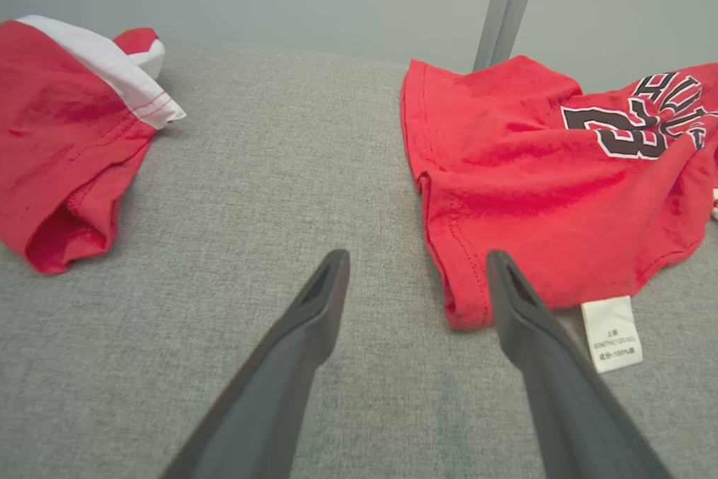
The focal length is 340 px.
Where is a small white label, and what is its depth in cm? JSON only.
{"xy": [614, 347], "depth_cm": 15.5}
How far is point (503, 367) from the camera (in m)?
0.15
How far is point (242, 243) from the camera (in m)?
0.17
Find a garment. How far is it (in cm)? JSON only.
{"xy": [65, 110], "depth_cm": 17.1}
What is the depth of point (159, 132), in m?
0.22
